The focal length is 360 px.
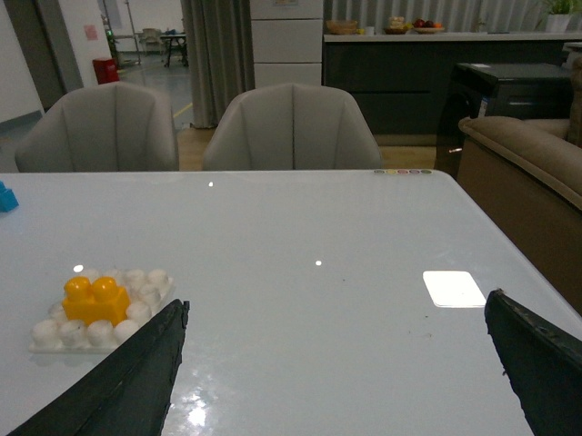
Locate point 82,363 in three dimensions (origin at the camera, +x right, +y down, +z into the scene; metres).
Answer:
(-0.233, 0.157, 0.399)

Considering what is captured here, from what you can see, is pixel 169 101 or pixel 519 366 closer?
pixel 519 366

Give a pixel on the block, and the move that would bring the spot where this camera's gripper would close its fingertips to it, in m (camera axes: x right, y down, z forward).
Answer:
(94, 302), offset (-0.236, 0.070, 0.315)

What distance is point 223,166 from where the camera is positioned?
0.963 metres

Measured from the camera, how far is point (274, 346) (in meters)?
0.420

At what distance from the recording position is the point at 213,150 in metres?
0.964

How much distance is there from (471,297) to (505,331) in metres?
0.451

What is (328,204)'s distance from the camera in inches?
29.16

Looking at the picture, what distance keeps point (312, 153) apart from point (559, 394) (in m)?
0.978

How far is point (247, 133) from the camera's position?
100.8 centimetres

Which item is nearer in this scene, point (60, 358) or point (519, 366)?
point (519, 366)

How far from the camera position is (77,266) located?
1.848ft

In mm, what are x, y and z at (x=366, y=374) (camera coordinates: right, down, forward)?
(81, 163, 386)

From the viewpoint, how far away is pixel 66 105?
42.88 inches

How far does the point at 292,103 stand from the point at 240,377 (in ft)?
2.585

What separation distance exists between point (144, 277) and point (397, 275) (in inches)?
14.20

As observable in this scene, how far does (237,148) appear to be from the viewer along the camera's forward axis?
3.247 feet
